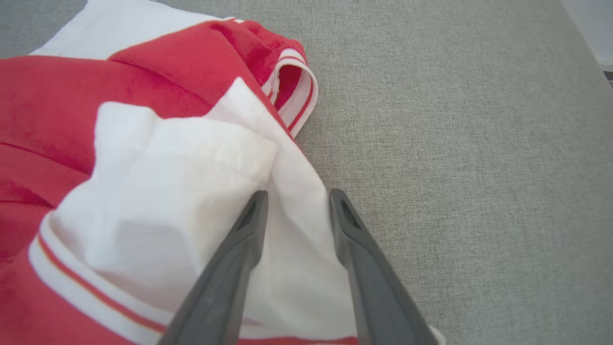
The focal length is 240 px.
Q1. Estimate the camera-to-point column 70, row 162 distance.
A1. 110 mm

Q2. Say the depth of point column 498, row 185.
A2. 147 mm

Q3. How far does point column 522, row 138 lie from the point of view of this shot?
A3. 158 mm

